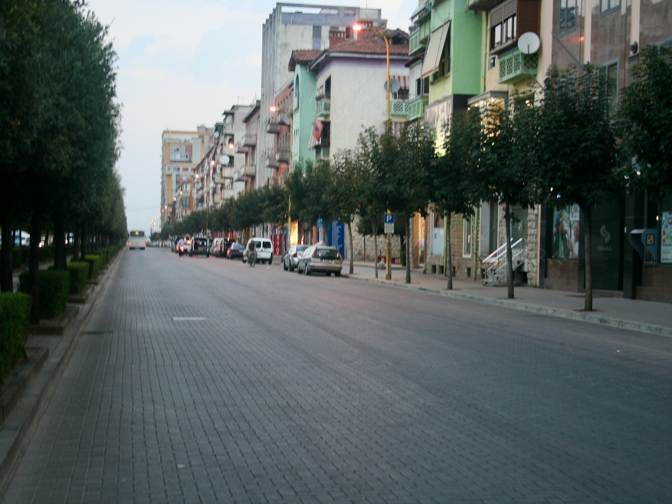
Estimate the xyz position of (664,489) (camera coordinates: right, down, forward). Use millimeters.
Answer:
(2264, 1634, 5550)

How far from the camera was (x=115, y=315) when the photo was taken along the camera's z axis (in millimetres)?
18121

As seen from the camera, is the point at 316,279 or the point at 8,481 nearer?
the point at 8,481

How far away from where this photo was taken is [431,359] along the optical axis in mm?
11509

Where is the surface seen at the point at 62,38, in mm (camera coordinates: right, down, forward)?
(-3427, -2680, 10227)

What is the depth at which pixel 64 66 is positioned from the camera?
10713 mm

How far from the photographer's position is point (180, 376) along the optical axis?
10012mm

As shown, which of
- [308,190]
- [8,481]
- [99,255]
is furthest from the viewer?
[308,190]

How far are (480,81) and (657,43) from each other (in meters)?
15.0

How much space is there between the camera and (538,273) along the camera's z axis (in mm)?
30089

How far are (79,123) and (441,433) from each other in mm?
7811

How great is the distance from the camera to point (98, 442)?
6.81m

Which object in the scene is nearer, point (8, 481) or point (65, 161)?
point (8, 481)

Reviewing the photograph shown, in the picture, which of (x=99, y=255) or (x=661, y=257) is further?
(x=99, y=255)

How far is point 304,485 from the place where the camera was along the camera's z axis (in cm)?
559

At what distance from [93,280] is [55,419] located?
21.4m

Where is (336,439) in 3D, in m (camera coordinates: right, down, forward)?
(0.00, 1.59, 6.87)

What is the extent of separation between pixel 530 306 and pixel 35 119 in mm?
16466

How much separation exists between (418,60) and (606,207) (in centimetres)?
2174

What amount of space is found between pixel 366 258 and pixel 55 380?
5542 cm

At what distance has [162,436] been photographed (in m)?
6.98

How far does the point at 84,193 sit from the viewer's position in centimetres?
1451

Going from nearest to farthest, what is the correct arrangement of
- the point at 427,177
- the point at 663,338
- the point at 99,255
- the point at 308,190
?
the point at 663,338 → the point at 427,177 → the point at 99,255 → the point at 308,190
